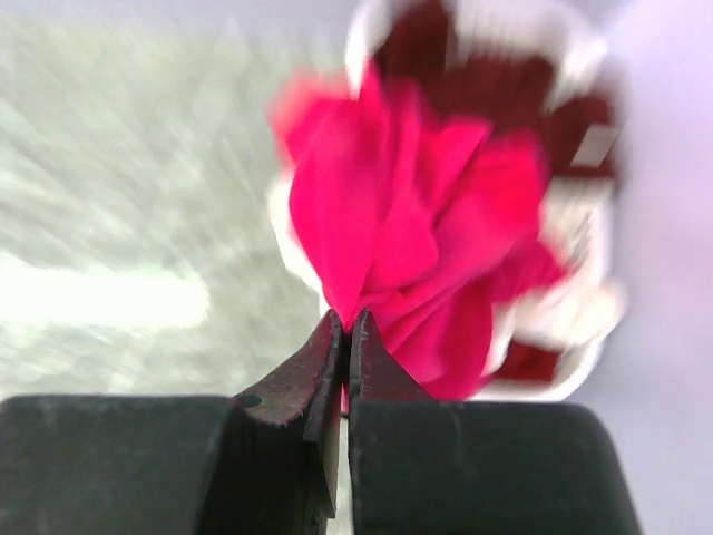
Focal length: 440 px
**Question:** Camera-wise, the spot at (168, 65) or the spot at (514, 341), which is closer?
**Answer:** the spot at (514, 341)

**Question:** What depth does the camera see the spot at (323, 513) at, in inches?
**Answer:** approx. 2.9 inches

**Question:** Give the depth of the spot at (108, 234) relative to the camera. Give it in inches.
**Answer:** approx. 16.4 inches

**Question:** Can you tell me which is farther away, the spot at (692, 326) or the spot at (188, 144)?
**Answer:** the spot at (188, 144)

